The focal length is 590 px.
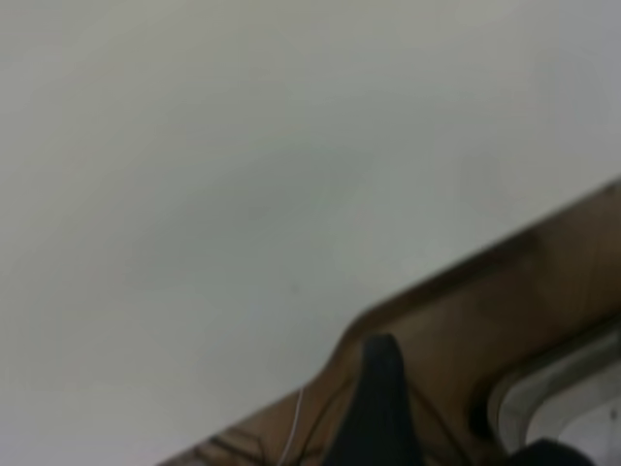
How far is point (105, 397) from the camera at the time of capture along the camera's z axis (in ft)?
1.237

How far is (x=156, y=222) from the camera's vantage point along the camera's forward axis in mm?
395

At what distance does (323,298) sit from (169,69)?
0.192 m

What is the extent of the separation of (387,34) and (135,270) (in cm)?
23.2

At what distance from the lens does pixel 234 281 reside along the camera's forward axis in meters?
0.383

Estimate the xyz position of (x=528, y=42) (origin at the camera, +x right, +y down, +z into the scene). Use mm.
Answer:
(139, -130, 395)

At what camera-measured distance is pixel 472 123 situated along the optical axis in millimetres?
387

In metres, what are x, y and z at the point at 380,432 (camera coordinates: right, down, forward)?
(0.009, 0.029, 0.089)

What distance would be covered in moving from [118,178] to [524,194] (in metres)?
0.265

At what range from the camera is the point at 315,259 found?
1.248ft

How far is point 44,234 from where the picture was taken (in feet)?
1.317

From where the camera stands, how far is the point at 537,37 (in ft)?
1.294

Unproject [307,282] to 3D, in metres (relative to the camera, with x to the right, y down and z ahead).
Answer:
(-0.006, 0.027, 0.378)

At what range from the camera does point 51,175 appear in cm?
40.8

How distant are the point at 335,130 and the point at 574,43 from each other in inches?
6.49

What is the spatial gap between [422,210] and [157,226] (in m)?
0.174

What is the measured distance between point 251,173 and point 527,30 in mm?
205

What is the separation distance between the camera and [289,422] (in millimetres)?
392
